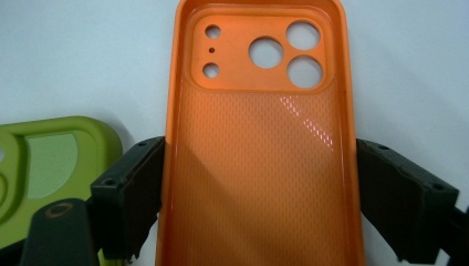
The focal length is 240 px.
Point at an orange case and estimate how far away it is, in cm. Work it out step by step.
Pixel: (261, 208)
Edges: (166, 133), (354, 133)
Size in pixels = 354 - 166 = 188 px
Actual size ≈ 6.7 cm
Distance = focal length · actual size / size in pixels = 240 · 6.7 / 188 = 8.6 cm
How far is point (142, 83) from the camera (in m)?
0.114
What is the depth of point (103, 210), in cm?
6.0
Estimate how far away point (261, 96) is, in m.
0.094
